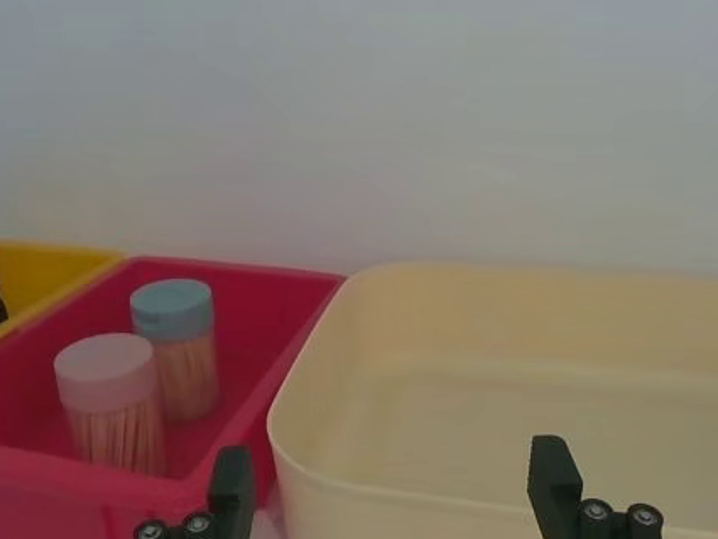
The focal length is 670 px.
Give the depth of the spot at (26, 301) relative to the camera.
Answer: 53.1 centimeters
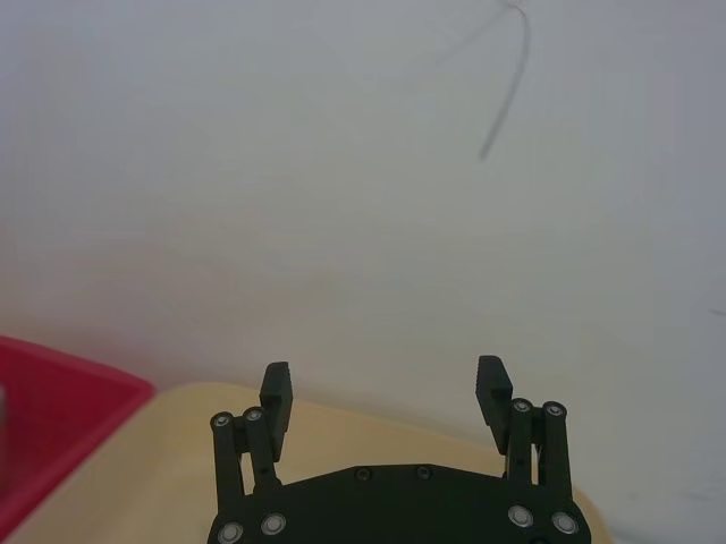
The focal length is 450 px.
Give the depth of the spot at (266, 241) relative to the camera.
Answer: 36.6 centimeters
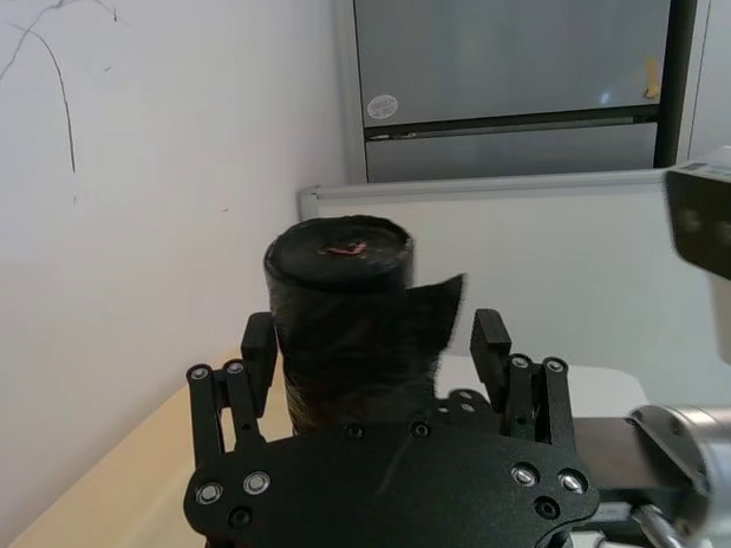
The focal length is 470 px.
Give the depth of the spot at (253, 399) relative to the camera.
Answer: 15.2 centimeters
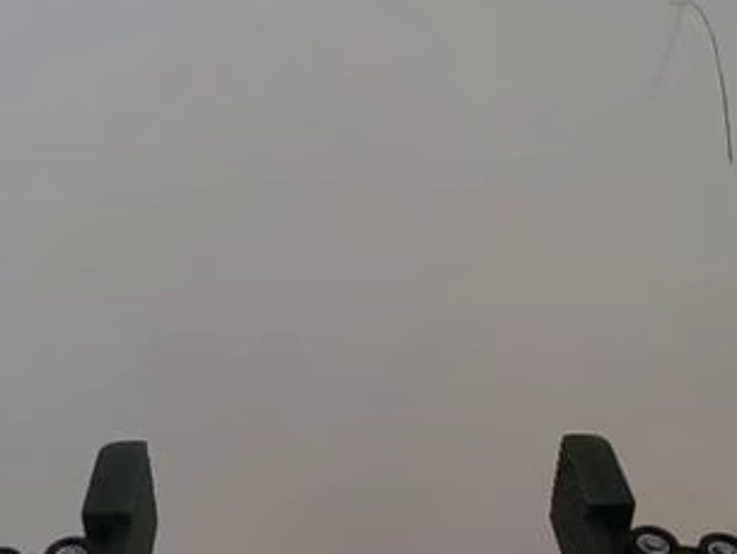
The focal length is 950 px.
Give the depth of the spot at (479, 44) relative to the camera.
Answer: 51.5 centimeters
